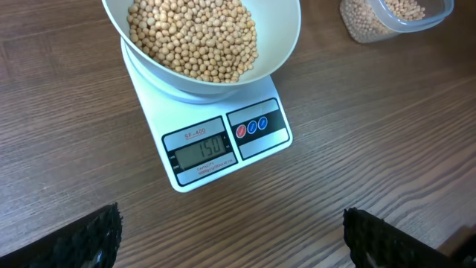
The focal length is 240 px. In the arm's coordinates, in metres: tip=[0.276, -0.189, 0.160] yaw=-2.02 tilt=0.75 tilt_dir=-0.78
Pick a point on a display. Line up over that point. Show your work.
Display: at (204, 150)
Spot straight below the gripper: (189, 203)
Offset right in the picture ~ 0.009 m
Offset up in the picture ~ 0.055 m
Picture right, in the arm's axes = (cos(yaw), sin(yaw)) = (cos(-2.02), sin(-2.02)) = (-0.434, -0.901)
Picture up, in the arm's axes = (-sin(yaw), cos(yaw)) = (0.901, -0.434)
Move = offset right * picture right + offset up * picture up = 0.009 * (-0.434, -0.901) + 0.055 * (0.901, -0.434) = (0.046, -0.032) m
New position = tip + move = (0.276, -0.189) + (0.046, -0.032) = (0.322, -0.221) m
Distance to move = sqrt(0.046**2 + (-0.032)**2) = 0.056 m
Lined up already (within 0.02 m)? 0.056 >= 0.02, so no
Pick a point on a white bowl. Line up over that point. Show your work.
White bowl: at (275, 13)
Spot straight below the gripper: (189, 203)
Offset right in the picture ~ 0.067 m
Offset up in the picture ~ 0.192 m
Picture right, in the arm's axes = (cos(yaw), sin(yaw)) = (cos(-2.02), sin(-2.02)) = (-0.434, -0.901)
Picture up, in the arm's axes = (-sin(yaw), cos(yaw)) = (0.901, -0.434)
Move = offset right * picture right + offset up * picture up = 0.067 * (-0.434, -0.901) + 0.192 * (0.901, -0.434) = (0.144, -0.144) m
New position = tip + move = (0.276, -0.189) + (0.144, -0.144) = (0.420, -0.333) m
Distance to move = sqrt(0.144**2 + (-0.144)**2) = 0.204 m
Lined up already (within 0.02 m)? 0.204 >= 0.02, so no
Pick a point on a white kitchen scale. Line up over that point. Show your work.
White kitchen scale: at (219, 131)
Spot straight below the gripper: (189, 203)
Offset right in the picture ~ 0.024 m
Offset up in the picture ~ 0.076 m
Picture right, in the arm's axes = (cos(yaw), sin(yaw)) = (cos(-2.02), sin(-2.02)) = (-0.434, -0.901)
Picture up, in the arm's axes = (-sin(yaw), cos(yaw)) = (0.901, -0.434)
Move = offset right * picture right + offset up * picture up = 0.024 * (-0.434, -0.901) + 0.076 * (0.901, -0.434) = (0.058, -0.055) m
New position = tip + move = (0.276, -0.189) + (0.058, -0.055) = (0.334, -0.244) m
Distance to move = sqrt(0.058**2 + (-0.055)**2) = 0.080 m
Lined up already (within 0.02 m)? 0.080 >= 0.02, so no
